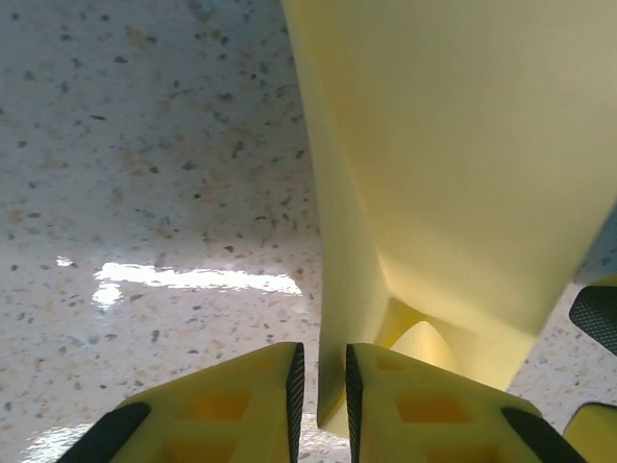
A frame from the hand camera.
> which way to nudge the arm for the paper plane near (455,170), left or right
Looks like right.
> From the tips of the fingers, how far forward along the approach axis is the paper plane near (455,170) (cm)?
Close to 5.4cm.
